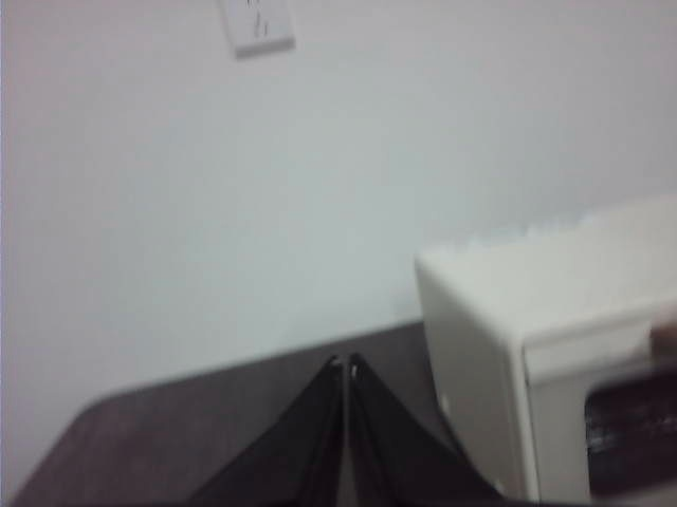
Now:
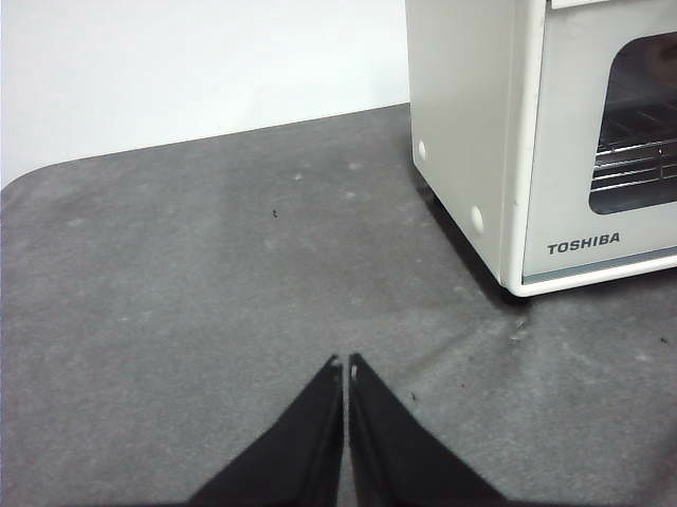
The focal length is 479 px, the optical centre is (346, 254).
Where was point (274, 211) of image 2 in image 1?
hidden
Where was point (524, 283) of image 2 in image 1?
out of view
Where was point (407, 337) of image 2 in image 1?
out of view
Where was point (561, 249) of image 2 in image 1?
out of view
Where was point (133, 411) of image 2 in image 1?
out of view
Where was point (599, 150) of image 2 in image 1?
[587, 461]
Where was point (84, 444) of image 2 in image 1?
out of view
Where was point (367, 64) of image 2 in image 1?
[387, 292]
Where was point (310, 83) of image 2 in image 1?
[339, 310]
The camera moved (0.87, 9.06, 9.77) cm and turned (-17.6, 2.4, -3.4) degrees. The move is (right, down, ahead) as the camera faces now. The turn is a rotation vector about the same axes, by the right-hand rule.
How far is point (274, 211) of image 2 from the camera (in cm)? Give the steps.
Match in image 1: hidden, so can't triangulate
Estimated depth ≈ 47.3 cm
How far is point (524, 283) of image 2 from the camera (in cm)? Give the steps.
Match in image 1: out of view, so can't triangulate
Estimated depth ≈ 27.5 cm
